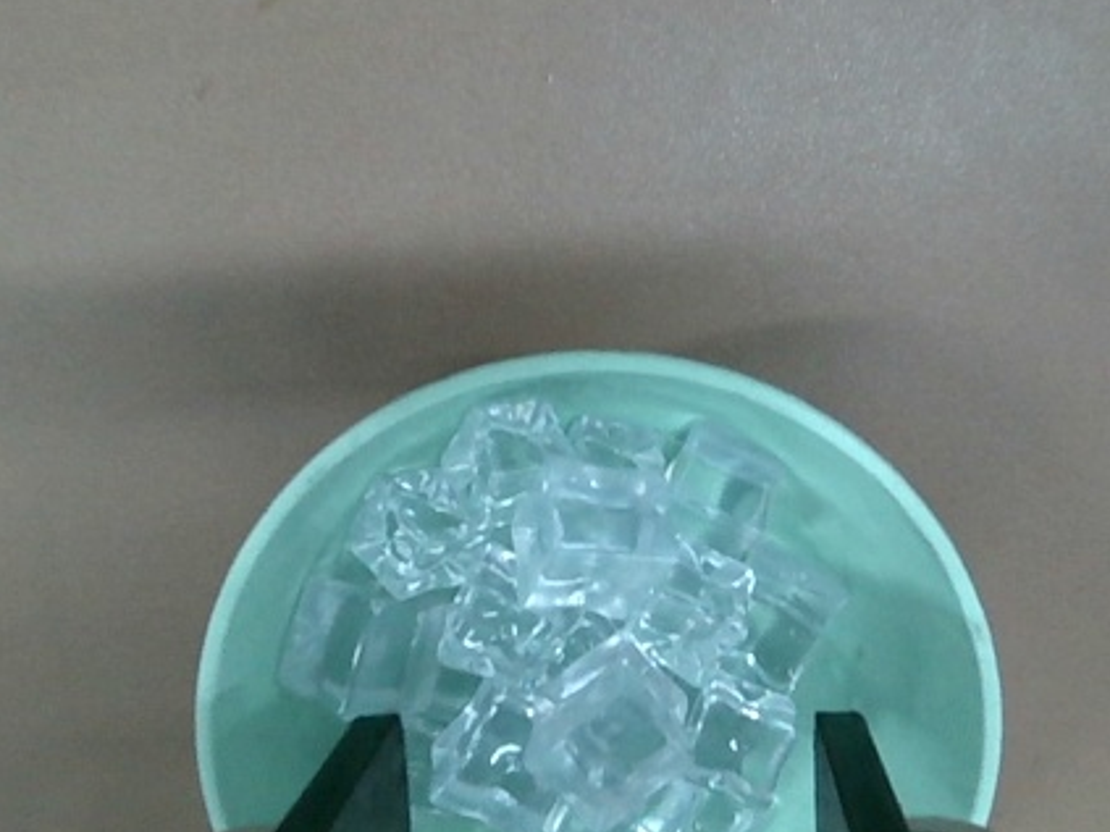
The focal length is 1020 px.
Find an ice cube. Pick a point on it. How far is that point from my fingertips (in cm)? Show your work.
Where the fingertips would meet: pixel (608, 757), depth ≈ 16.4 cm
Ice cube: pixel (717, 473), depth ≈ 18.7 cm
Forward = object depth − fingertip depth = 18.7 − 16.4 = 2.3 cm
Right of the fingertips ≈ 1.9 cm
Down from the fingertips ≈ -4.4 cm
Total distance = √(forward² + right² + down²) = √(2.3² + 1.9² + (-4.4)²) = 5.3 cm
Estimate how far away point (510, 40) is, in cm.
20.1
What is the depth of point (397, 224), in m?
0.21
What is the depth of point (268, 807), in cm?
18.0
